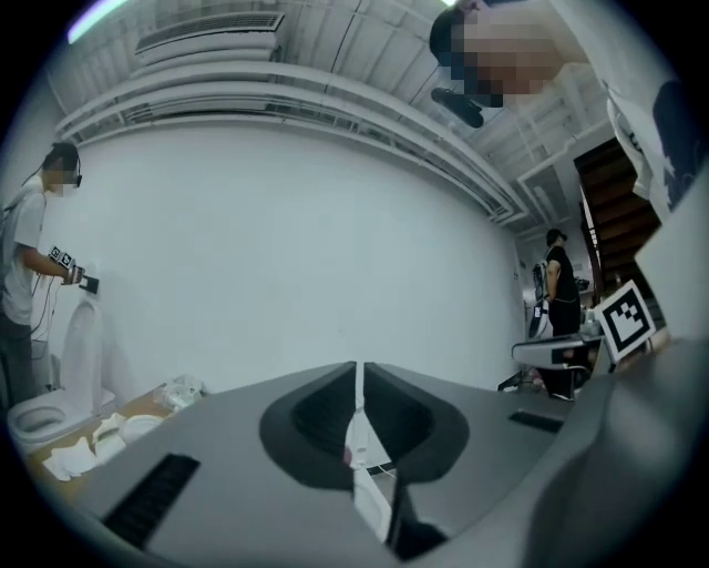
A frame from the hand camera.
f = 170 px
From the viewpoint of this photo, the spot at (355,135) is 43 inches away.
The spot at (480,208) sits 73 inches from the camera.
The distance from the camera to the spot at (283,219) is 35 inches.
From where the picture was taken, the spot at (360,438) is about 23 inches away.
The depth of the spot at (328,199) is 40 inches.
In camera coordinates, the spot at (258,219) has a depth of 33 inches.
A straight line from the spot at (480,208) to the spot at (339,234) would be 83 inches long.
